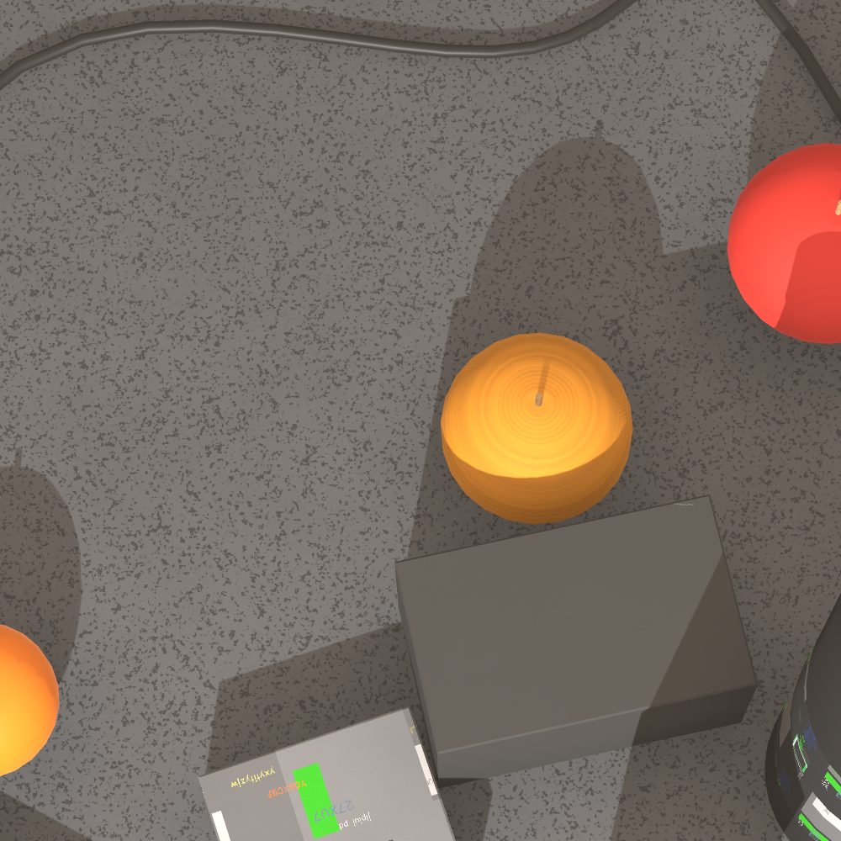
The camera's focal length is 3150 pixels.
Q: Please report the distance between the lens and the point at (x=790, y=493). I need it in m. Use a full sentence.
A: From the viewpoint of this photo, the point at (x=790, y=493) is 1.26 m away.
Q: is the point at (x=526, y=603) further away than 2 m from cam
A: No
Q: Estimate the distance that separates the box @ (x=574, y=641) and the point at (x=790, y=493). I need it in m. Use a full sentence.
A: The box @ (x=574, y=641) and the point at (x=790, y=493) sit about 0.14 m from each other.
